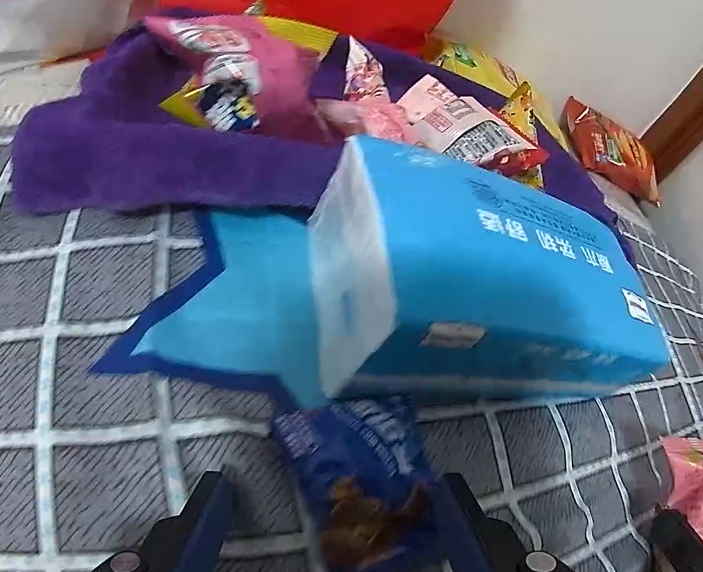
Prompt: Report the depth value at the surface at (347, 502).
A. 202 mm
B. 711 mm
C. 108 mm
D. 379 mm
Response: C.

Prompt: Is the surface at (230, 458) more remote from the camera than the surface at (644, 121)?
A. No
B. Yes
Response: A.

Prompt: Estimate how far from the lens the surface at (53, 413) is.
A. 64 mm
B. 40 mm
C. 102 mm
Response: C.

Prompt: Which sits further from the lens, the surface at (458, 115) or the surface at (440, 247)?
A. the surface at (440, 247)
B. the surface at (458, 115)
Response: B.

